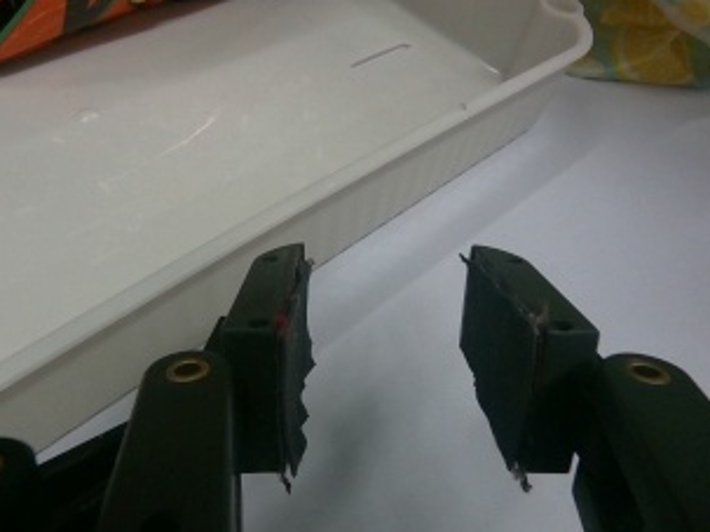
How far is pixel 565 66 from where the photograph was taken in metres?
0.174

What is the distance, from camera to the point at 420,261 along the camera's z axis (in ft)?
0.536

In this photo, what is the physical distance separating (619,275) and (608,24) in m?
0.114

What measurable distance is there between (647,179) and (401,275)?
115 mm

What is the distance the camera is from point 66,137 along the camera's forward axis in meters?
0.170

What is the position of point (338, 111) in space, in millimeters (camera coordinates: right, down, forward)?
(-7, -60, 198)

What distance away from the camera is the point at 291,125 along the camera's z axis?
0.624 feet

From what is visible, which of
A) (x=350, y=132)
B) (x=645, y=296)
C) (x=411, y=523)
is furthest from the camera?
(x=350, y=132)

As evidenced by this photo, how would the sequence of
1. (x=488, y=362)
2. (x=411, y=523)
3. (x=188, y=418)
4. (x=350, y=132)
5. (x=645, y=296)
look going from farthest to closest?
(x=350, y=132) > (x=645, y=296) > (x=411, y=523) > (x=488, y=362) > (x=188, y=418)

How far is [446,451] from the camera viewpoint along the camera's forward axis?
0.130 meters

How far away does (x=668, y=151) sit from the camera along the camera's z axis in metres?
0.214

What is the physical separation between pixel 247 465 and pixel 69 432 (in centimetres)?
5.3

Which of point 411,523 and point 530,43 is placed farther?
point 530,43

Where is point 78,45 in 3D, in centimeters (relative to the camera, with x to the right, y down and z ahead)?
(-10.9, -8.7, 19.7)

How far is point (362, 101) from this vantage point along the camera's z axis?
20.3cm

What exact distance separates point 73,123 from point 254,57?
2.99 inches

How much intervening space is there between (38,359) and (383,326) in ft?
0.288

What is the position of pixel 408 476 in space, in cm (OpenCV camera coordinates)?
(1.3, 5.2, 12.5)

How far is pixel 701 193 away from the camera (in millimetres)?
202

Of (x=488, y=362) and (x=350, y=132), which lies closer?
(x=488, y=362)

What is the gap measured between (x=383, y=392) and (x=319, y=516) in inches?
1.38

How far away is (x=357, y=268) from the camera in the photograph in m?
0.158

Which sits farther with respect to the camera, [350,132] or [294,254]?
[350,132]
